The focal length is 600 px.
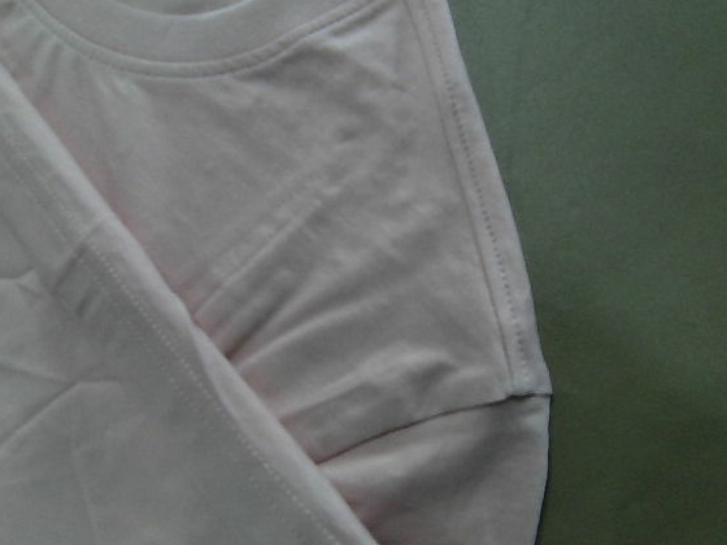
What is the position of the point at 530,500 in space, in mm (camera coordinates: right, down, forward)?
(44, 60, 155)

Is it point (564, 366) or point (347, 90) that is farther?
point (347, 90)

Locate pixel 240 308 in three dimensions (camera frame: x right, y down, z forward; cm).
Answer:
(-3.6, 1.0, 17.6)

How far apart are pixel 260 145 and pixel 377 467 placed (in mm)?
99

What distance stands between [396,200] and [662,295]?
7.6cm

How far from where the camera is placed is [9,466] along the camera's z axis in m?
0.181

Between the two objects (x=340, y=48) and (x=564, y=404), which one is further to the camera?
(x=340, y=48)

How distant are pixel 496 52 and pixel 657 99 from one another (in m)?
0.046

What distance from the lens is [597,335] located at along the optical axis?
0.518 feet

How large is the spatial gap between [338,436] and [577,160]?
0.101 meters

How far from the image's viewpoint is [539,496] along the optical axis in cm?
15.5

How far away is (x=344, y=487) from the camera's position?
0.163 m

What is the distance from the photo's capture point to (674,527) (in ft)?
0.487

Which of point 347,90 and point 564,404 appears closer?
point 564,404

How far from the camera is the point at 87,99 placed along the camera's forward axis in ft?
0.638

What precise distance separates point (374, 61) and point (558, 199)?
67 millimetres

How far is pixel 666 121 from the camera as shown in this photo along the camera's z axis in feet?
0.529

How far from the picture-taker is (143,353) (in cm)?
17.9

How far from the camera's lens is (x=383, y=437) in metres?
0.164

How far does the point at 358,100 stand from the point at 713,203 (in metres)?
0.102

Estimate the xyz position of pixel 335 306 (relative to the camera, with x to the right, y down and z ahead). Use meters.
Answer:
(-0.008, 0.010, 0.171)
